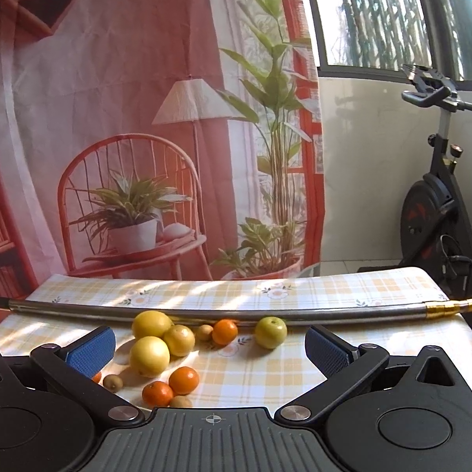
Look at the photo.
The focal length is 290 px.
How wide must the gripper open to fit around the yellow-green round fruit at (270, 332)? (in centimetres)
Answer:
Probably around 4.5 cm.
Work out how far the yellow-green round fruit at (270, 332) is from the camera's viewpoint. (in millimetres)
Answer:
About 386 mm.
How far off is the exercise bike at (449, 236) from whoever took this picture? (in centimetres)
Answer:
The camera is 63.7 cm from the exercise bike at (449, 236).
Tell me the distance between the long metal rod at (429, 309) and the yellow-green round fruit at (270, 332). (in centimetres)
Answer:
They're about 26.9 cm apart.
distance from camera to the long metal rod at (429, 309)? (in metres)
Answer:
Its depth is about 0.367 m.
